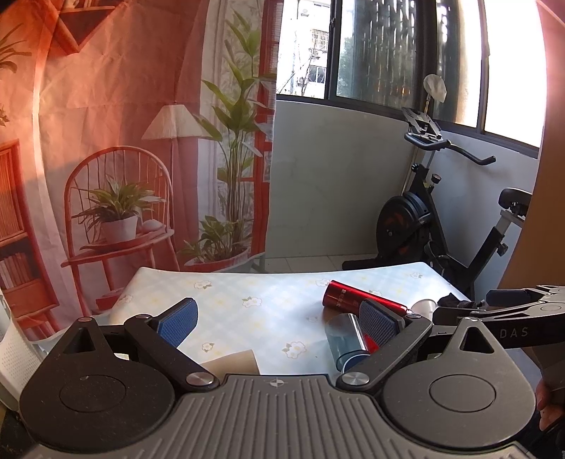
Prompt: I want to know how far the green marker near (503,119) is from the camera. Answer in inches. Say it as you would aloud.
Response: no green marker in view

